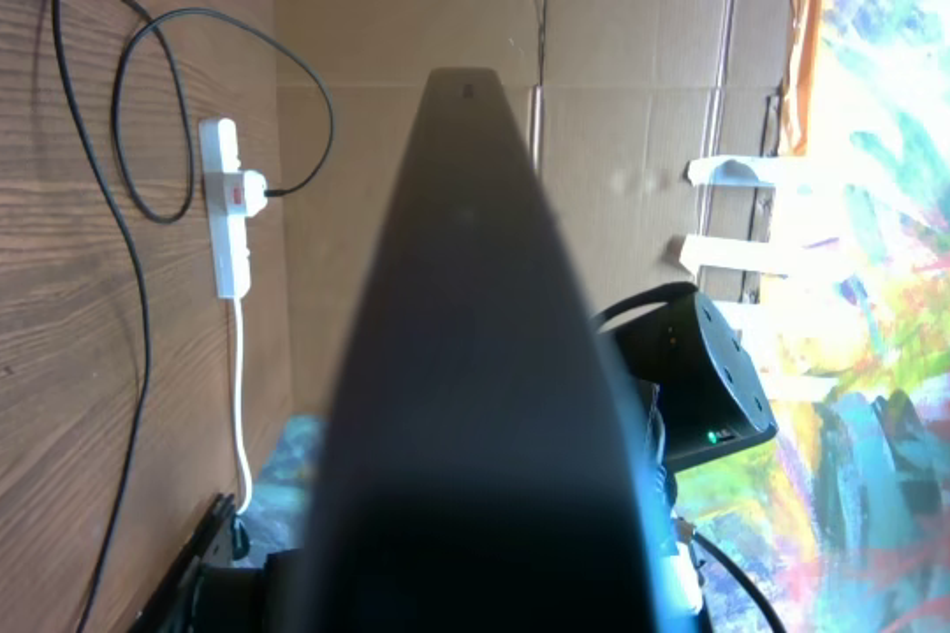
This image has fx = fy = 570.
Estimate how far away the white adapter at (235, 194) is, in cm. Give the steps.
Real size ~ 20.3 cm
Endpoints: (227, 118), (247, 289)
Apparent size = sqrt((247 - 227)**2 + (289 - 118)**2) = 172 px
Depth = focal length * real size / apparent size = 570 * 20.3 / 172 = 67.3 cm
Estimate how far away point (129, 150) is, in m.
0.477
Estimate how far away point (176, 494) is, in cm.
57.2
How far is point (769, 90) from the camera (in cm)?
96.8
